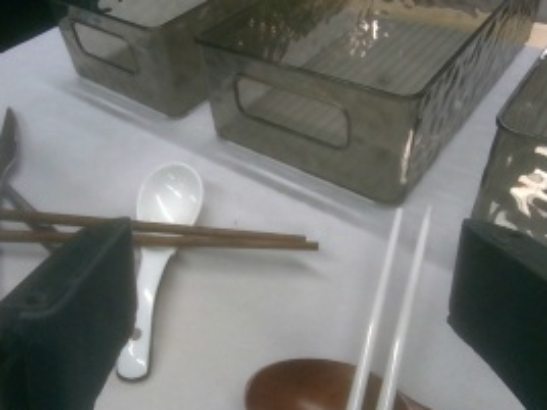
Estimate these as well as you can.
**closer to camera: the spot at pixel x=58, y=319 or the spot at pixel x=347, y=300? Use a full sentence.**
Between the spot at pixel x=347, y=300 and the spot at pixel x=58, y=319, the nearer to the camera turns out to be the spot at pixel x=58, y=319.

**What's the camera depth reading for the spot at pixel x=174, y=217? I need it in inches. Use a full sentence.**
The z-distance from the camera to the spot at pixel x=174, y=217 is 10.5 inches.

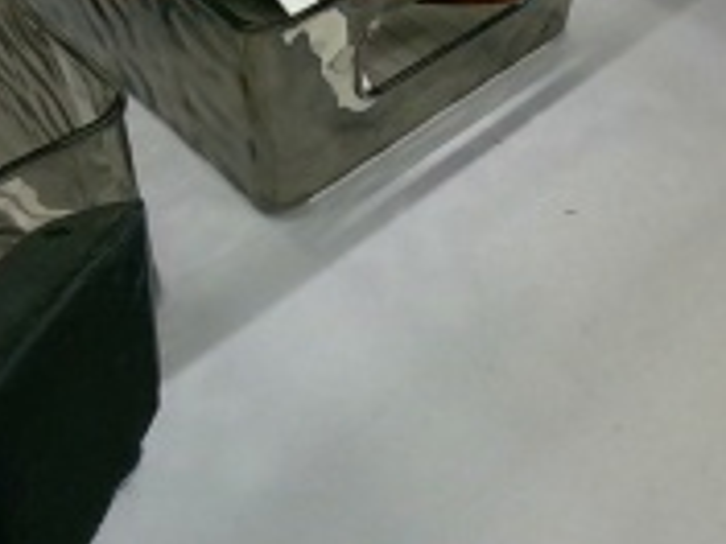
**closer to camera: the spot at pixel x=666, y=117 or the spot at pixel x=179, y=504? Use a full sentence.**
Between the spot at pixel x=179, y=504 and the spot at pixel x=666, y=117, the nearer to the camera turns out to be the spot at pixel x=179, y=504.

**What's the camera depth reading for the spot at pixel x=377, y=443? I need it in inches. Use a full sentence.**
The z-distance from the camera to the spot at pixel x=377, y=443 is 9.6 inches.

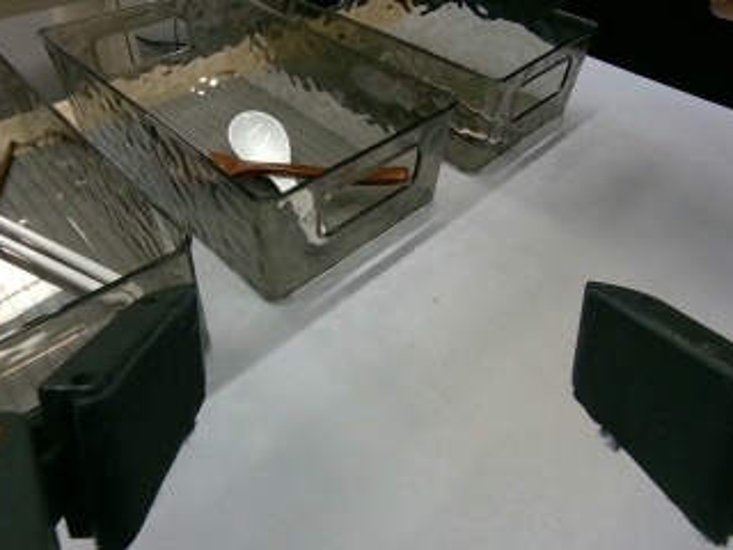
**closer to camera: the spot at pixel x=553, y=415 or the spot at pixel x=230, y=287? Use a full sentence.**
Between the spot at pixel x=230, y=287 and the spot at pixel x=553, y=415, the nearer to the camera turns out to be the spot at pixel x=553, y=415.

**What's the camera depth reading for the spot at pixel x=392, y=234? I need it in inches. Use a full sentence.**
The z-distance from the camera to the spot at pixel x=392, y=234 is 13.1 inches.

